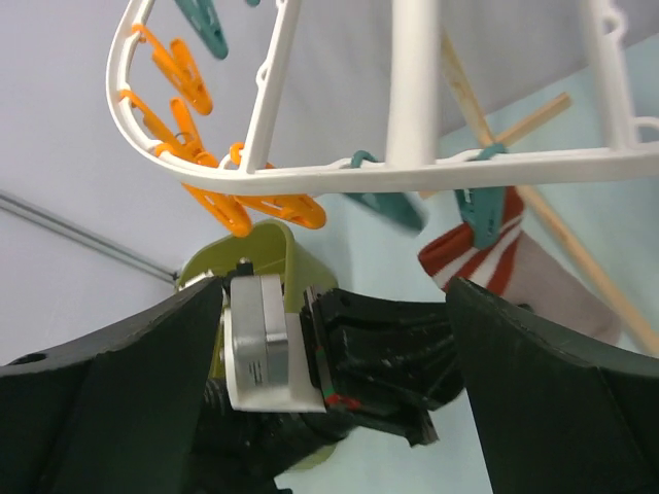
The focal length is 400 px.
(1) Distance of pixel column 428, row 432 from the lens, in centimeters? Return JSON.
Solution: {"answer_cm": 24.3}
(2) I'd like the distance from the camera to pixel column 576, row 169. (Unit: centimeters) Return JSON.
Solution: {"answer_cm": 16.5}
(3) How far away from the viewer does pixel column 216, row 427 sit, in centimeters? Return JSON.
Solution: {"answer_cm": 21.6}
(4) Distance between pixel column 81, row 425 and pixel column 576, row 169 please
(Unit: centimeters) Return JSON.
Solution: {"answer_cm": 18.6}
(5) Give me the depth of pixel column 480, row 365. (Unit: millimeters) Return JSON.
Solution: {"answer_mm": 123}
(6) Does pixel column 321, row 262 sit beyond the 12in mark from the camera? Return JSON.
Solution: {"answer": true}
